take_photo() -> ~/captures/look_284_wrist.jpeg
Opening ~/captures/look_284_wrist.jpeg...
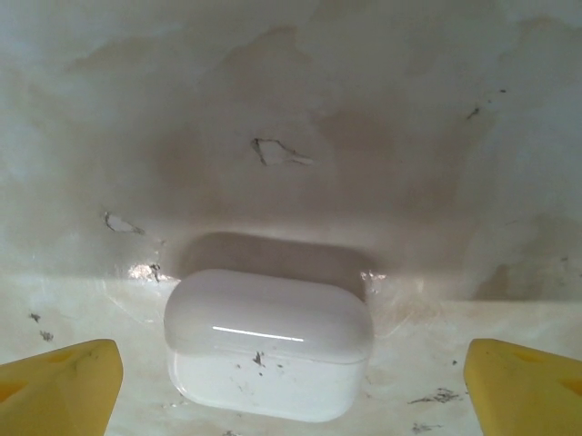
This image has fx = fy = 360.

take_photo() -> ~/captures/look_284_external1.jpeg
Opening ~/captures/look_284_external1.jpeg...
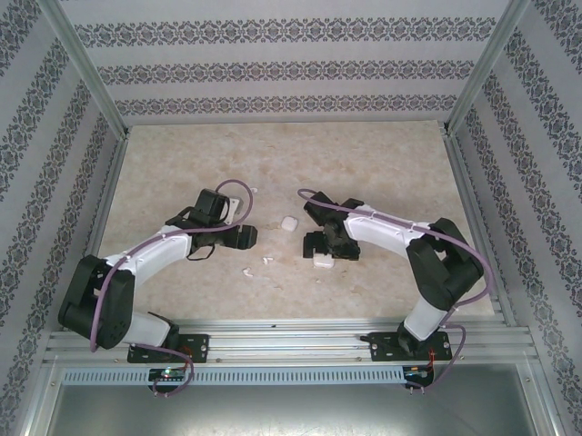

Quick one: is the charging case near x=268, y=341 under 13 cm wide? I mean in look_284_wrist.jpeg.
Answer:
Yep
